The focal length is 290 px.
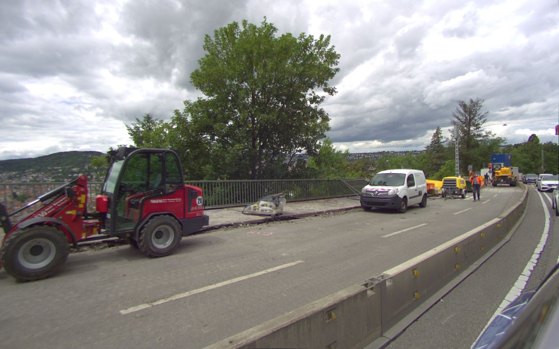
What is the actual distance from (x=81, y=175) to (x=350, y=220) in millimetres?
7518

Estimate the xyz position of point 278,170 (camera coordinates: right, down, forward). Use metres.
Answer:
(0.17, -0.02, 16.87)

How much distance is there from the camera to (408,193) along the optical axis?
12.0 m

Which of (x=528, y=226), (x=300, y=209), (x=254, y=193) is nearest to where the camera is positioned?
(x=528, y=226)

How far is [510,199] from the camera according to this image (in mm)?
16468

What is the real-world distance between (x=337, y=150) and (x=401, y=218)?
1850 centimetres

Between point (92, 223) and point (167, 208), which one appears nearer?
point (92, 223)

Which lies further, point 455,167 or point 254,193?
point 455,167

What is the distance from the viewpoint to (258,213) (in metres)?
9.90

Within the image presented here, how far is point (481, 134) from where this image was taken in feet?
193

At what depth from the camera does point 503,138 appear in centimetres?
6321

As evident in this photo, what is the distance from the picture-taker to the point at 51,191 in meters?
4.78

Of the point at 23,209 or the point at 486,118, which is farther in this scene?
the point at 486,118

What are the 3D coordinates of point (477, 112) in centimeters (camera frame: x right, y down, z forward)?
(4000, -1112, 5727)

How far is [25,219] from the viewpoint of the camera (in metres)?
4.64

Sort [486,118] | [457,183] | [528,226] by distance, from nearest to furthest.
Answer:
[528,226] < [457,183] < [486,118]

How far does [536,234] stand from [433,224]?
2.31 metres

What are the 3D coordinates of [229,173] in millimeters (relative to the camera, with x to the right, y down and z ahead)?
(-2193, 110, 13801)

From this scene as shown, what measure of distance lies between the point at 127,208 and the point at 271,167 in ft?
30.7

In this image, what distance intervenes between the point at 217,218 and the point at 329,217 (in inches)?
156

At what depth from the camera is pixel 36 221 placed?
4.32 m

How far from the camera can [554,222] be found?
8.88 m

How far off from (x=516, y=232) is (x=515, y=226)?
84cm
